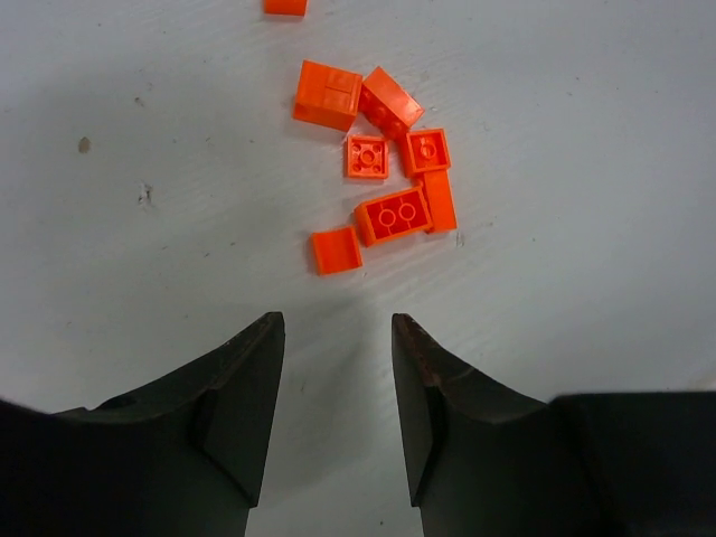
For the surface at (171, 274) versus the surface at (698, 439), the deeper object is the surface at (171, 274).
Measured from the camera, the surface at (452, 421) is six centimetres away.
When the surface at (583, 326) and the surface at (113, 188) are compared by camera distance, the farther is the surface at (583, 326).
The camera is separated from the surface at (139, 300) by fifteen centimetres.
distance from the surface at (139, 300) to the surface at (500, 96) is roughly seventeen centimetres
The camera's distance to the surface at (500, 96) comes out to nineteen centimetres.
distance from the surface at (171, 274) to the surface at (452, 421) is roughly twelve centimetres
